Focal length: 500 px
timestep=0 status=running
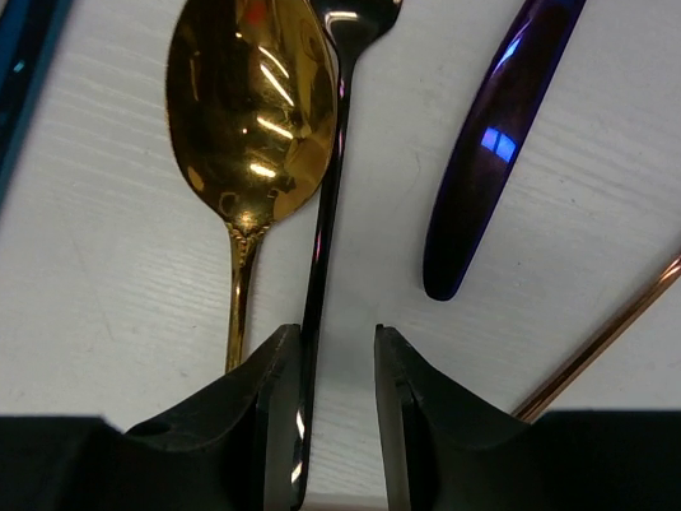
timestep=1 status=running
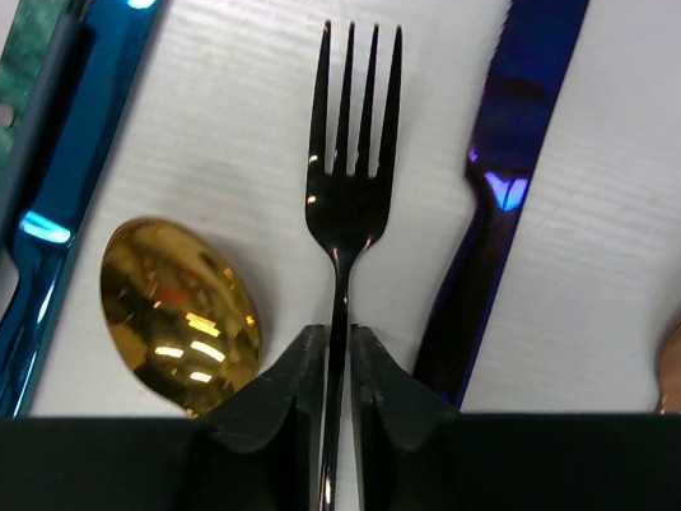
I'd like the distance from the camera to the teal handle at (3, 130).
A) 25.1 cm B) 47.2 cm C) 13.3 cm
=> C) 13.3 cm
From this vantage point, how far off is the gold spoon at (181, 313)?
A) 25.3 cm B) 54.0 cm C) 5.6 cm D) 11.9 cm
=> D) 11.9 cm
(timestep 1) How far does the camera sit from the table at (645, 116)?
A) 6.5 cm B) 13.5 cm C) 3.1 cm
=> B) 13.5 cm
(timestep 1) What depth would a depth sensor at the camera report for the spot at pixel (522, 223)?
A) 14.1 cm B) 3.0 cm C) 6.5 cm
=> A) 14.1 cm
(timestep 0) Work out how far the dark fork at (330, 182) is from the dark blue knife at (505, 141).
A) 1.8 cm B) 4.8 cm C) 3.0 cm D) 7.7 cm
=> B) 4.8 cm
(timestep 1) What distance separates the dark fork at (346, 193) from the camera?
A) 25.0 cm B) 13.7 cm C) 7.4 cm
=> B) 13.7 cm
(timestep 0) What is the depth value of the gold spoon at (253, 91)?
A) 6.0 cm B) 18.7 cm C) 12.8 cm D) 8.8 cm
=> C) 12.8 cm
